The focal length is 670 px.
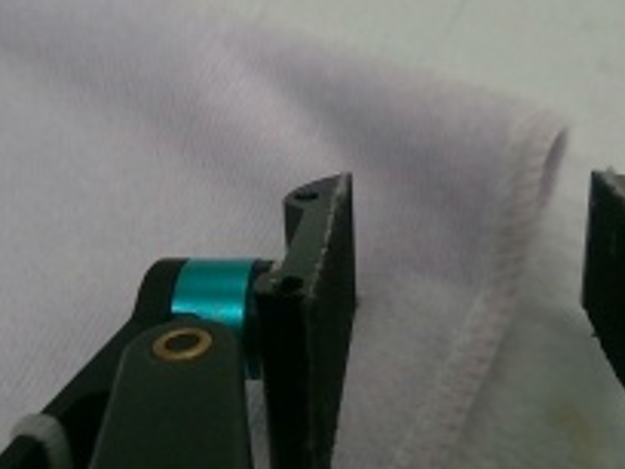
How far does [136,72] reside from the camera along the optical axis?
0.472ft

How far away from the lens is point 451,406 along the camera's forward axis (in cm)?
10.2

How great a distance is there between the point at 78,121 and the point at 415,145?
68 millimetres

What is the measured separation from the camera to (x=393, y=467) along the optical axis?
100mm

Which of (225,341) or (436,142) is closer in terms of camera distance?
(225,341)

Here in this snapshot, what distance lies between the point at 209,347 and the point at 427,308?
5.1 centimetres

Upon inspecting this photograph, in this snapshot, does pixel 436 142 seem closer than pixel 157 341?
No

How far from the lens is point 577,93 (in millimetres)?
126

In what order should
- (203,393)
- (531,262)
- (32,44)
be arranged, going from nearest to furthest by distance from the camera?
(203,393), (531,262), (32,44)

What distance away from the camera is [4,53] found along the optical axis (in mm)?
152

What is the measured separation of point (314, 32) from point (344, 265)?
0.235ft

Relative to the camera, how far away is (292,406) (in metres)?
0.072

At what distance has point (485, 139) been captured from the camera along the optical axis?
0.384 feet

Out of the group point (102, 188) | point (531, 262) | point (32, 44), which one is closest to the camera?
point (531, 262)

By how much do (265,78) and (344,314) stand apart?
68 mm

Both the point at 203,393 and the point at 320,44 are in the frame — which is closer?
the point at 203,393

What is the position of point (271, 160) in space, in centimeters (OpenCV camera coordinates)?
(-0.7, -1.4, 12.8)

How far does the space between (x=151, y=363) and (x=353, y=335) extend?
0.049m

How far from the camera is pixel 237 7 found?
149mm

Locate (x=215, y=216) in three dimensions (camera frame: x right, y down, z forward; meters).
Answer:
(-0.017, -0.003, 0.125)

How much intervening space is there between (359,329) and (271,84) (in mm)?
56

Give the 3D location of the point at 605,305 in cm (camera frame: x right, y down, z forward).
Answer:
(3.9, 0.9, 8.4)

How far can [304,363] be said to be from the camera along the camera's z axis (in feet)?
0.231
